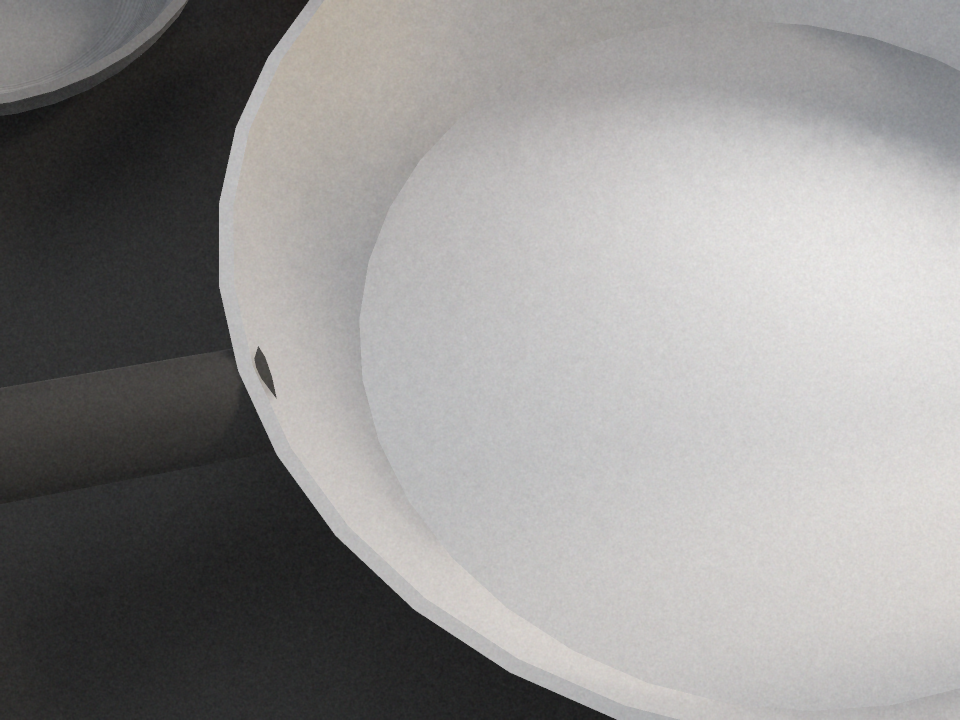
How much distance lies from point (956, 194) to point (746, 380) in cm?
7.5

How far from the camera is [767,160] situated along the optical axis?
44.9cm

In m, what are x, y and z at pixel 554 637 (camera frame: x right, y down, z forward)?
(0.015, 0.056, 0.380)

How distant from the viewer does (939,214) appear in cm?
44.0

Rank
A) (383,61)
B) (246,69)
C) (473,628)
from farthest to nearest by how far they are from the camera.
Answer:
(246,69) → (383,61) → (473,628)

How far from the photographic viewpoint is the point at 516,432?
16.01 inches

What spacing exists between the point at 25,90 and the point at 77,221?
0.033m

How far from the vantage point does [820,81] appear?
46.3 cm

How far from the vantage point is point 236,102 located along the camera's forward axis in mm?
464

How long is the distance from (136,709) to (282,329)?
0.082 m

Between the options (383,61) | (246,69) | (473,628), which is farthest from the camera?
(246,69)

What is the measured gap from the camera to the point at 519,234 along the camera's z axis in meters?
0.437

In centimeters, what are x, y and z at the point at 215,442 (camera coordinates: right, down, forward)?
(-5.1, 1.6, 36.5)

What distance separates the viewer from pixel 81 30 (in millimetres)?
472

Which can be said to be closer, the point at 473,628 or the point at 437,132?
the point at 473,628

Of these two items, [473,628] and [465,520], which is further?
[465,520]

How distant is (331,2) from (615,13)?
81mm

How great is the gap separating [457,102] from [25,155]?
105 millimetres

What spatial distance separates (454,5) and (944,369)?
142mm

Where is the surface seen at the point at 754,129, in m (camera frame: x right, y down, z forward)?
(0.066, -0.056, 0.455)

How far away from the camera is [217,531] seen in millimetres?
398

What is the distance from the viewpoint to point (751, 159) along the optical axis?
0.449m

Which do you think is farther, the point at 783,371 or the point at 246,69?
the point at 246,69
